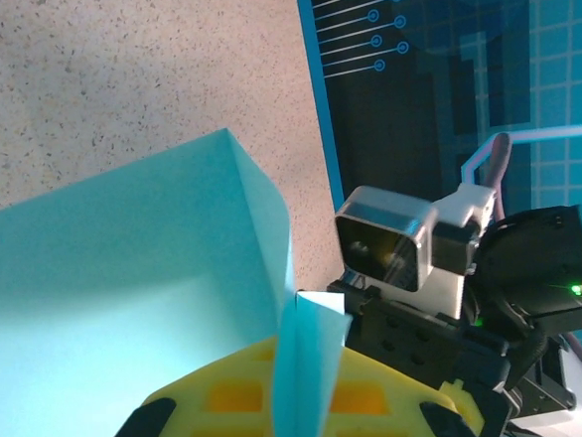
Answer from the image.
camera-to-spot at x=510, y=99 distance (inches): 21.8
depth to the paper at x=306, y=374 (inches): 2.8
the spot at x=478, y=90 z distance from camera (inches): 22.4
nearest pick (the spot at x=276, y=71, the spot at x=94, y=304): spot at x=94, y=304
depth to the spot at x=12, y=432 (inches): 7.2
camera-to-spot at x=233, y=42 distance (inches): 17.2
the spot at x=100, y=407 distance from lens (inches): 7.8
